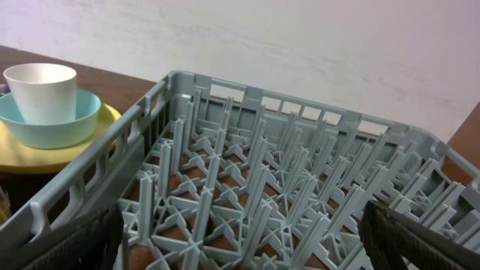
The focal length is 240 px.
1. Would shifting the gripper to the left, as the camera sees it, shrink its sideways misalignment with the small white cup seen at (37, 93)? Answer in JSON.
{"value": "yes"}
2. Would rotating the camera to the right push the small white cup seen at (37, 93) further from the centre of view? Answer in JSON.
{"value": "yes"}
3. If someone blew on the light blue bowl seen at (40, 136) from the side facing the middle of the photo, which way would it drift in the image, left or right? Answer in JSON.
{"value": "left"}
4. If this photo were mirrored left to right, would the part of the light blue bowl seen at (40, 136) end up on the left half? Answer in JSON.
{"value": "no"}
